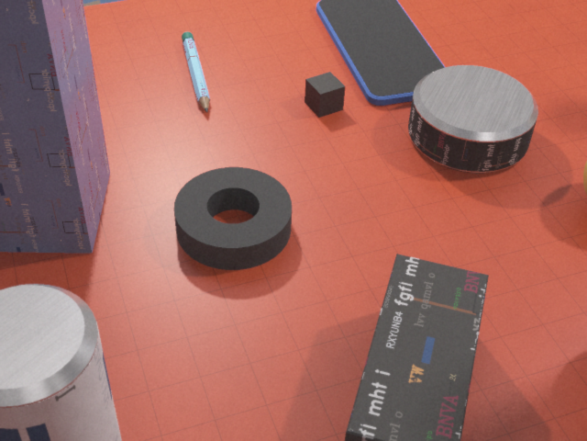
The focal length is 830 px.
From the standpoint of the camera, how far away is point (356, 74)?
0.63 m

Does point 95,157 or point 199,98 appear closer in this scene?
point 95,157

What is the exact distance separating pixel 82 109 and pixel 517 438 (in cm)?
29.1

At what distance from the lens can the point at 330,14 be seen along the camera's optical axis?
0.69 m

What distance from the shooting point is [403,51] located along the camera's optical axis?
2.136ft

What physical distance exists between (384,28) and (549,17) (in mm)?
151

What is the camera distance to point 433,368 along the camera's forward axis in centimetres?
38.9

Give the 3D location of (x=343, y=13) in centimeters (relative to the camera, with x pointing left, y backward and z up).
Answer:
(-4.1, -69.0, 17.1)

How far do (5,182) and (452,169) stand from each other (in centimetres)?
28.7

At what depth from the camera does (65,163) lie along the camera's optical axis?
44.8 cm

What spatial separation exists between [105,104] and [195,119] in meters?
0.07

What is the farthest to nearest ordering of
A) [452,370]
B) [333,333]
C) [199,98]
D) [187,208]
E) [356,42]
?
1. [356,42]
2. [199,98]
3. [187,208]
4. [333,333]
5. [452,370]

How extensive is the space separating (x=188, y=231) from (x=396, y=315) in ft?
0.46

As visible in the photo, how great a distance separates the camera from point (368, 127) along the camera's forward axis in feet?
1.95

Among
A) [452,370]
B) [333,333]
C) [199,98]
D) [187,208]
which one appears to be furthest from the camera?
[199,98]

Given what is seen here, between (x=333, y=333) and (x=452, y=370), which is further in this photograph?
(x=333, y=333)

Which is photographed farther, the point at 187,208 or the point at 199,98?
the point at 199,98

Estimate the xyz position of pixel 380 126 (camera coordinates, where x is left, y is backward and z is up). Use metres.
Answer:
(-0.062, -0.596, 0.067)

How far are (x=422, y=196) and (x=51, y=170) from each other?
9.25 inches

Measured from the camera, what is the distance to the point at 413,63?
0.64 metres

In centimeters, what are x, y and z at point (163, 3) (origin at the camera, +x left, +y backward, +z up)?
(11.0, -70.8, 18.5)

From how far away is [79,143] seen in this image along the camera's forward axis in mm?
459

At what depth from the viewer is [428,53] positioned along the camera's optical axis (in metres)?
0.65
